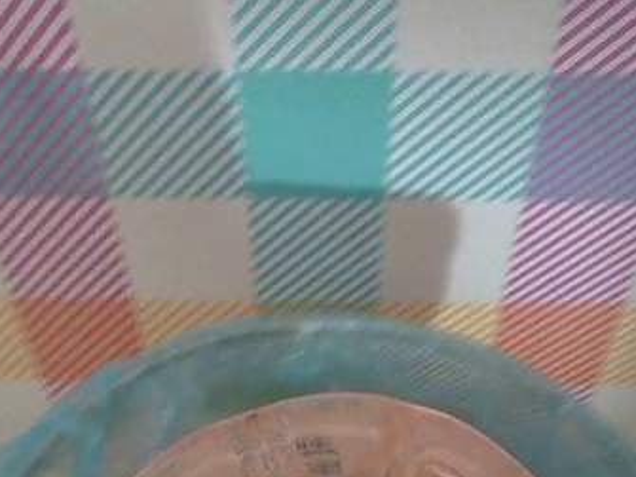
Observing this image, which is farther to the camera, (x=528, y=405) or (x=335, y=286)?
(x=335, y=286)

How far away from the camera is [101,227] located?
0.492 m

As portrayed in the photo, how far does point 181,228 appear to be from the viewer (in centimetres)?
49.2

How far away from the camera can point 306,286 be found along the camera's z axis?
521 mm

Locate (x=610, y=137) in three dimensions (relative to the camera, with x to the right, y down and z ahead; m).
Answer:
(0.174, -0.060, 0.444)

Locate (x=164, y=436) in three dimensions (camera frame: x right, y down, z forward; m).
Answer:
(-0.070, 0.090, 0.336)

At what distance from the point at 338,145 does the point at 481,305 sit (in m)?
0.166

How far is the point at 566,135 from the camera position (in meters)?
0.444

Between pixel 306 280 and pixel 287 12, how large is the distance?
0.189m

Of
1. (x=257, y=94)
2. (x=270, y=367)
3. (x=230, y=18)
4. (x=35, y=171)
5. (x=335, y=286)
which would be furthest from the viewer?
(x=335, y=286)

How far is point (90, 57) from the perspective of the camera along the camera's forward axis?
16.52 inches

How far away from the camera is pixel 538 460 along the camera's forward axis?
33.4 cm

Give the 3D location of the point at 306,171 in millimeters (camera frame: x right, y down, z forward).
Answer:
(-7, -40, 463)

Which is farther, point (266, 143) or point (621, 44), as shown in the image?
point (266, 143)

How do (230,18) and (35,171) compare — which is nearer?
(230,18)

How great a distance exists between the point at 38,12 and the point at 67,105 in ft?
0.181

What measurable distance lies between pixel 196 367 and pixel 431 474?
273 millimetres

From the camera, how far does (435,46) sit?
411 mm

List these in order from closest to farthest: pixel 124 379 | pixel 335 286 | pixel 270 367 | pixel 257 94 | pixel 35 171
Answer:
pixel 124 379
pixel 270 367
pixel 257 94
pixel 35 171
pixel 335 286

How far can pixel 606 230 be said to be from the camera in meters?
0.488

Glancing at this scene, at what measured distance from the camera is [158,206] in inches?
18.95

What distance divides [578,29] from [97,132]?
0.279 metres

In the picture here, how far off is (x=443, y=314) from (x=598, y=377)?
5.72 inches
